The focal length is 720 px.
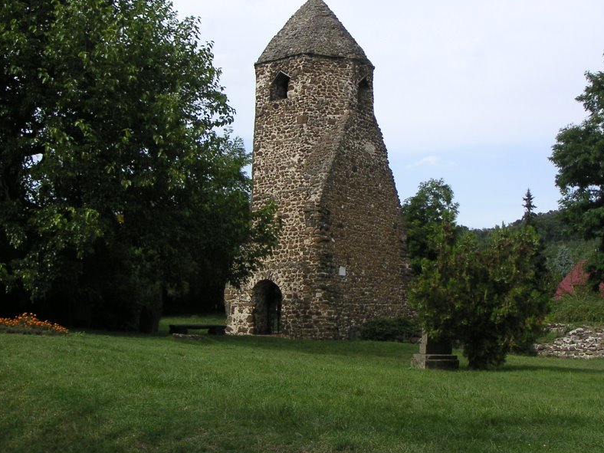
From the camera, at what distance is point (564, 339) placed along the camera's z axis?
2206 cm

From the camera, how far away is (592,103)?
3195 cm

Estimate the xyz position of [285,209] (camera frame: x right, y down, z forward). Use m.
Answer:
(-0.55, -0.57, 24.49)

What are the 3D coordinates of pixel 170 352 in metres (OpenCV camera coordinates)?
(-2.36, 2.27, 13.21)

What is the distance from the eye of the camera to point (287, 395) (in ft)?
28.7

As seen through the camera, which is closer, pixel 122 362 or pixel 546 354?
pixel 122 362

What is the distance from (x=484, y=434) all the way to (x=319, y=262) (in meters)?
16.7

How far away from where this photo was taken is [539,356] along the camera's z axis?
2098 cm

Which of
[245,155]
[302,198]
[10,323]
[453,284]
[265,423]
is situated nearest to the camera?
[265,423]

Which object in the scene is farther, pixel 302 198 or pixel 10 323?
pixel 302 198

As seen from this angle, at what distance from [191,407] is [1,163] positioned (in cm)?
1083

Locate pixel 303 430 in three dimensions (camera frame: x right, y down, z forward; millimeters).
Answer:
(21, 1977, 7085)

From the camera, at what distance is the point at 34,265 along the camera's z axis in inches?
626

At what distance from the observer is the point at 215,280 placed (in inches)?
822

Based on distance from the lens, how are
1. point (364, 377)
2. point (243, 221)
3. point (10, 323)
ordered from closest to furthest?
point (364, 377) < point (10, 323) < point (243, 221)

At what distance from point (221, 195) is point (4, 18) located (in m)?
7.04

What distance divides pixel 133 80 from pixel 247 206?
6081 millimetres

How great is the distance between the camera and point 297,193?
24.4 metres

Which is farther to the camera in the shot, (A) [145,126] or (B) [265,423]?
(A) [145,126]

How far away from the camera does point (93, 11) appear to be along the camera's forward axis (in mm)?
16989

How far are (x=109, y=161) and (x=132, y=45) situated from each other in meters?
2.90

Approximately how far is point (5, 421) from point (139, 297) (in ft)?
43.5

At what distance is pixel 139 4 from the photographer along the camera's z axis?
18075 mm
